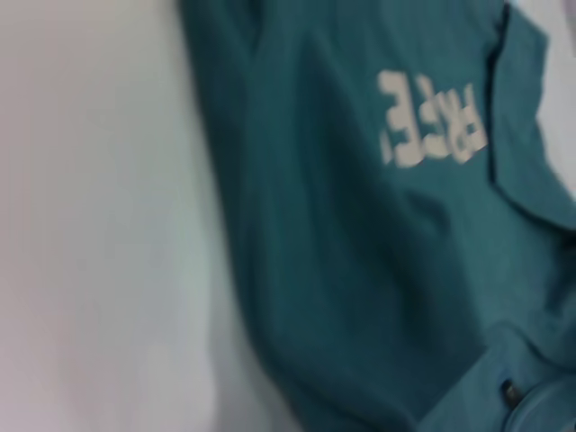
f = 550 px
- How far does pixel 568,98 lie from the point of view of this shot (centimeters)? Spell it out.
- Sixty-nine centimetres.
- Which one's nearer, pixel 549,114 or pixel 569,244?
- Pixel 569,244.
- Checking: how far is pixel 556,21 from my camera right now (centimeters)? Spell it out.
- Seventy-four centimetres.
